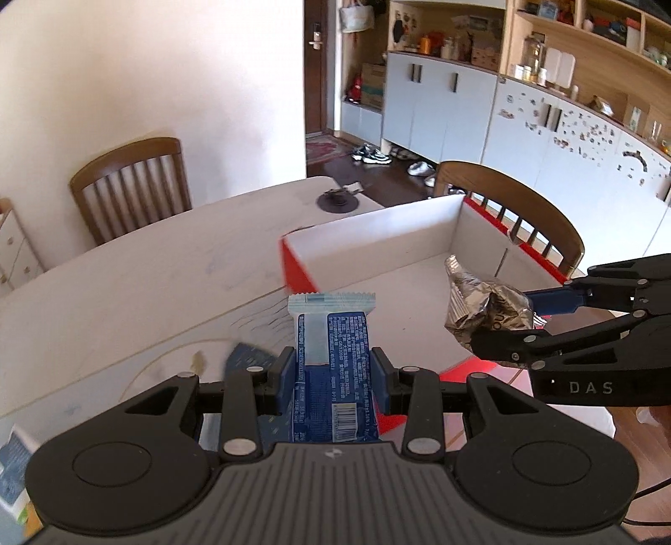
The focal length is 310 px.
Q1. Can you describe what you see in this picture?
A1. My black gripper holds a blue packet over a table with an open red and white box, while another black gripper on the right holds a crumpled silvery wrapper, with wooden chairs and white cabinets in the room beyond.

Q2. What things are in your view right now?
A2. Two black grippers, a blue packet, a crumpled foil wrapper, an open box, a table, wooden chairs, white cabinets, shelves, shoes and a door.

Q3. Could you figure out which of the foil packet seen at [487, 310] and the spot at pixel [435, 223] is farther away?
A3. the spot at pixel [435, 223]

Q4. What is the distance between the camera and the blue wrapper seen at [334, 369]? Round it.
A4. 14 cm

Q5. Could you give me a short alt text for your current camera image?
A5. Two black grippers hold wrappers near an open red and white box on a table.

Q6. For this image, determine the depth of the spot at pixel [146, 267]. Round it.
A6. 46 cm

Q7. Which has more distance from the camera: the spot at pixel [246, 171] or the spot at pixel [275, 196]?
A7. the spot at pixel [246, 171]

